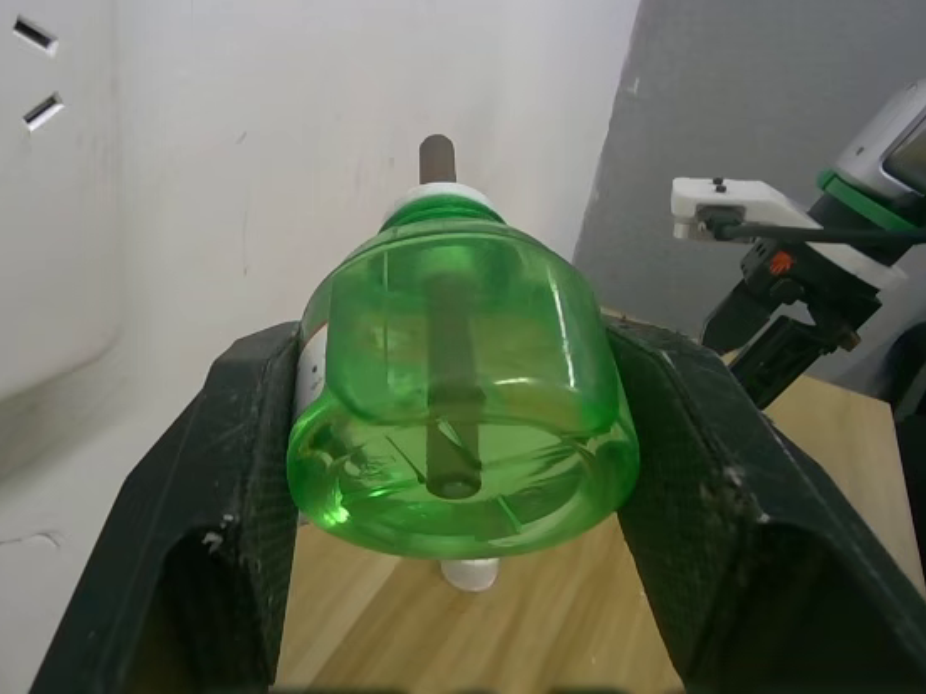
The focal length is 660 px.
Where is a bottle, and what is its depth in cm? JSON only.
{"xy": [492, 409], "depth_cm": 6.9}
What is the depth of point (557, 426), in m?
0.070
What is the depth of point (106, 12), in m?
0.136
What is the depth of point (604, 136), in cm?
71.2
